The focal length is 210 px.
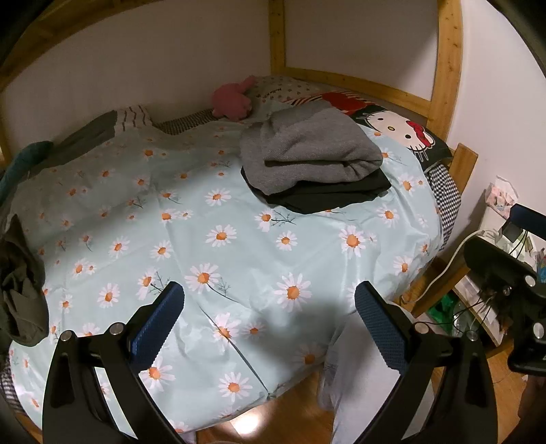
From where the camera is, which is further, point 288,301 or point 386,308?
point 288,301

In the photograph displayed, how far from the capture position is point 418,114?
1.846 ft

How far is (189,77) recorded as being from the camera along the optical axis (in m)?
0.929

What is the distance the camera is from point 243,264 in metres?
0.360

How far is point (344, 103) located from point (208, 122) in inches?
24.59

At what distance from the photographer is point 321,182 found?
398mm

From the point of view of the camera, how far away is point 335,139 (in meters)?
0.367

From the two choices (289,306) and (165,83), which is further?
(165,83)

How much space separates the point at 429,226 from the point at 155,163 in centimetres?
77.1

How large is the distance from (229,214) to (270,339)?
0.267 metres

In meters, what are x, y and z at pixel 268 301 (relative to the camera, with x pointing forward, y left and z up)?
(0.321, 0.001, -0.116)

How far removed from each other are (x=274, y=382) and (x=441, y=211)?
0.632 meters

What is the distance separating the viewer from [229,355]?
0.274 meters

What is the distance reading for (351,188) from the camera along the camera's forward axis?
0.408m

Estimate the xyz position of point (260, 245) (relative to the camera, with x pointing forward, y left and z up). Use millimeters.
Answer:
(384, 17, -31)

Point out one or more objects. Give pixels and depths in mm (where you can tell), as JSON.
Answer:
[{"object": "folded dark garment", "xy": [328, 198], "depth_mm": 419}, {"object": "folded grey knit garment", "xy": [307, 153], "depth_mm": 361}, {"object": "daisy bedspread", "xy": [205, 239], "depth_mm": 399}, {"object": "unfolded olive-grey garment", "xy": [20, 290]}]

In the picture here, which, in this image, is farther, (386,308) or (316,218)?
(316,218)

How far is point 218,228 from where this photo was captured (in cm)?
41.6
